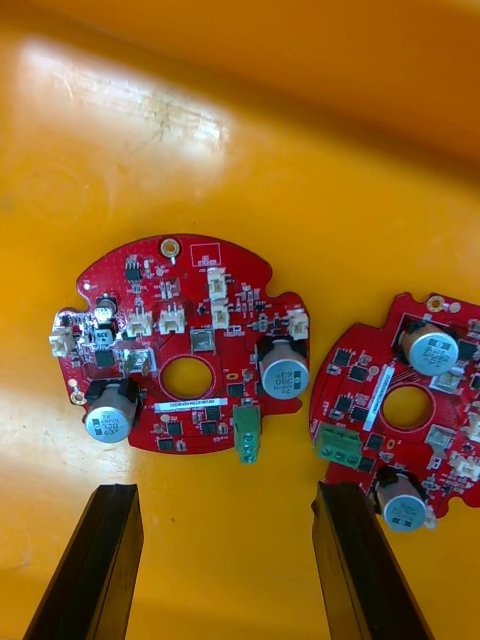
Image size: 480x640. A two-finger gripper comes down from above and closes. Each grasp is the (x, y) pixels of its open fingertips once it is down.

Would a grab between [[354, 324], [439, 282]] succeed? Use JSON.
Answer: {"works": false, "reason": "misses"}

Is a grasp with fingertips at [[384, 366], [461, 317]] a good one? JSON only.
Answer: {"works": true}

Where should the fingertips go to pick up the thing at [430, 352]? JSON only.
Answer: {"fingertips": [[379, 375], [465, 304]]}

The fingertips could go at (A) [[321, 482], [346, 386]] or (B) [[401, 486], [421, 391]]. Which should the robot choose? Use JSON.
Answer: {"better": "A", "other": "misses"}

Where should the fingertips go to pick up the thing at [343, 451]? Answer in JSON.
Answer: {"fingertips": [[329, 465], [337, 404]]}

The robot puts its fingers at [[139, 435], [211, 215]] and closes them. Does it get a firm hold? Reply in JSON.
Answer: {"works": true}

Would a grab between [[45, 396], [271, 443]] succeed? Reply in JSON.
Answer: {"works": true}

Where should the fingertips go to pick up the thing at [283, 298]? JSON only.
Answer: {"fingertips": [[162, 436], [199, 211]]}

